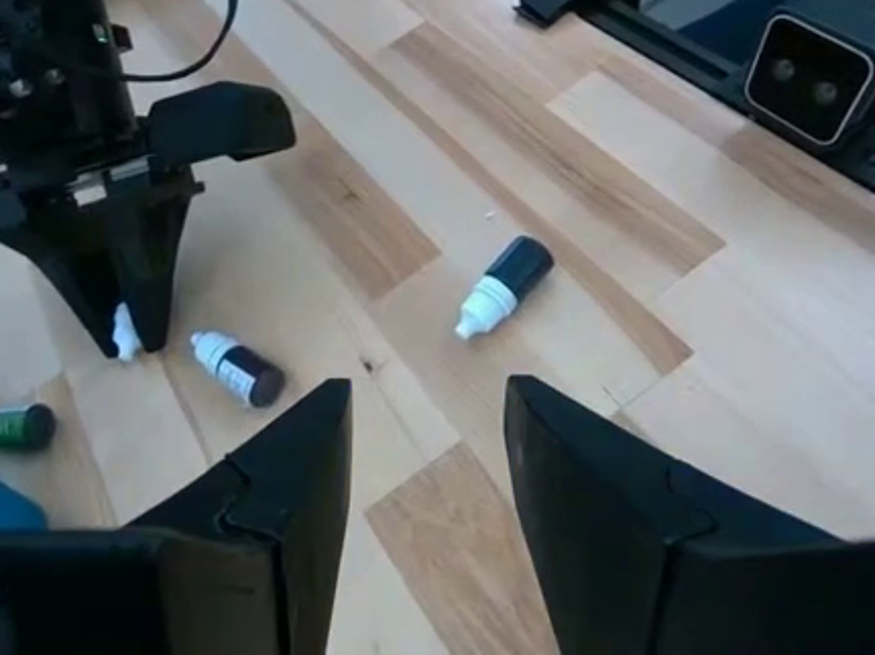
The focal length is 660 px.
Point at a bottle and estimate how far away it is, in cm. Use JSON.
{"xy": [515, 275], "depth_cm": 25.9}
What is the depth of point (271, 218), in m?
0.332
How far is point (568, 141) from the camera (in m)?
0.307
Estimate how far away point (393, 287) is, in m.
0.291
